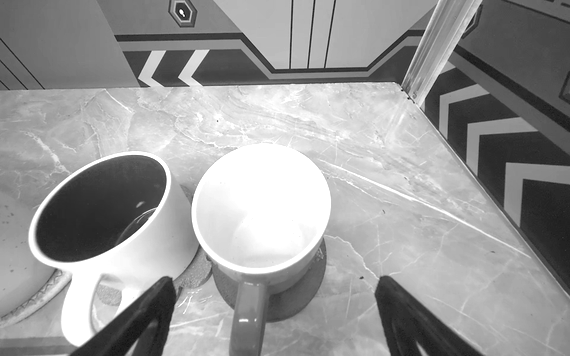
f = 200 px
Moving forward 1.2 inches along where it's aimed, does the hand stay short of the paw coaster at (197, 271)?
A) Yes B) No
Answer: A
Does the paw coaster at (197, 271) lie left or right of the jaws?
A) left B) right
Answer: A
